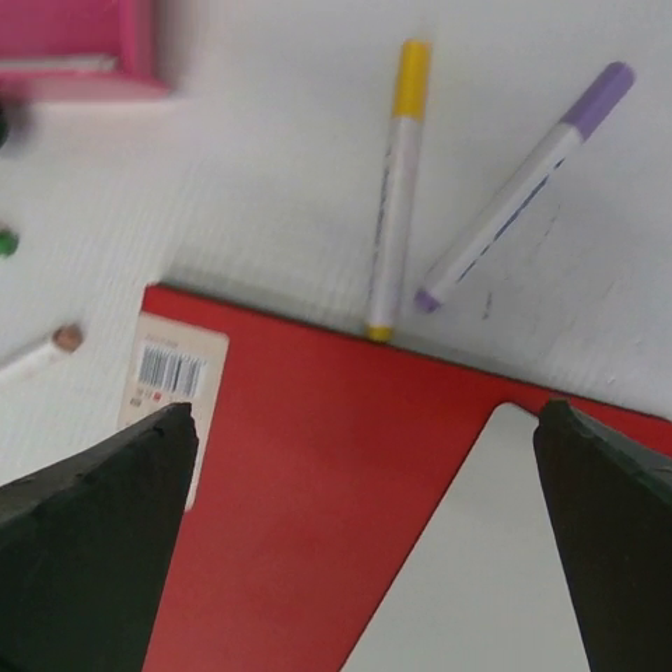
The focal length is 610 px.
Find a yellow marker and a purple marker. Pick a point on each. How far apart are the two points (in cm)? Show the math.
Yellow marker: pixel (416, 49), depth ≈ 24.3 cm
Purple marker: pixel (602, 97), depth ≈ 23.6 cm
Difference in the image plane ≈ 7.6 cm
Depth difference = 24.3 − 23.6 = 0.7 cm
Total distance = √(difference in the image plane² + depth difference²) = √(7.6² + 0.7²) = 7.6 cm
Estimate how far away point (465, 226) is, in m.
0.254
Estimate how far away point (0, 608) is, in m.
0.069
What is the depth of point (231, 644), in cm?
27.4
